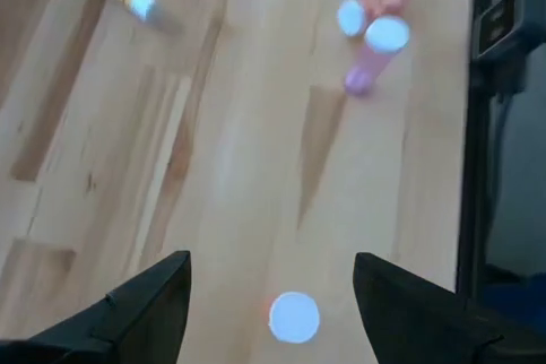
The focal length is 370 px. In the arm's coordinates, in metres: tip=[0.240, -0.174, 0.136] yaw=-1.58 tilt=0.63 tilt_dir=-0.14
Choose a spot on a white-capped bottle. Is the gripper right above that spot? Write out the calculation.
White-capped bottle: at (294, 317)
Where the gripper would land: (241, 293)
Offset right in the image ≈ 0.022 m
Offset up in the image ≈ -0.015 m
Image right, in the arm's axes = (cos(yaw), sin(yaw)) = (cos(-1.58), sin(-1.58)) = (-0.009, -1.000)
Image up, in the arm's axes = (-sin(yaw), cos(yaw)) = (1.000, -0.009)
Move = offset right × image right + offset up × image up = 0.022 × (-0.009, -1.000) + (-0.015) × (1.000, -0.009) = (-0.015, -0.022) m
Goal = tip + move = (0.240, -0.174) + (-0.015, -0.022) = (0.225, -0.196) m
Length of the move = √((-0.015)² + (-0.022)²) = 0.027 m
Lined up (within 0.02 m)? 0.027 ≥ 0.02, so no
